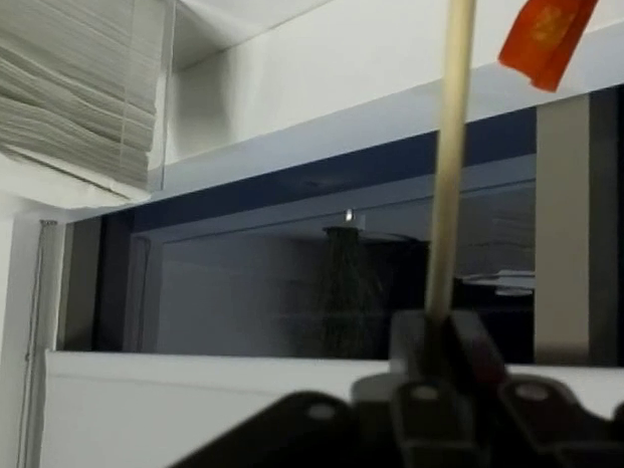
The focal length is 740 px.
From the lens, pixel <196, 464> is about 10.3 cm away.
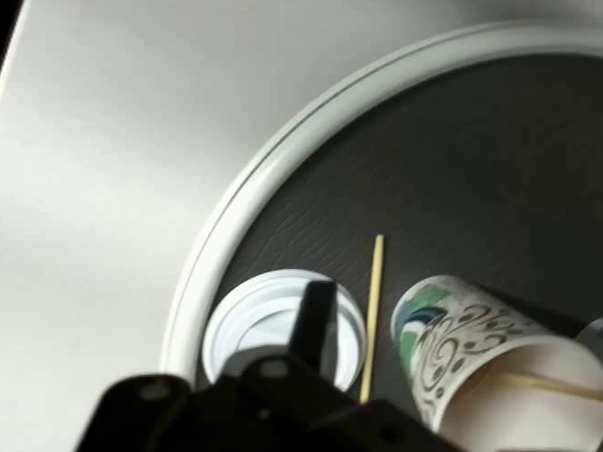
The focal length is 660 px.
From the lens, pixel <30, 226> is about 36.3 cm away.
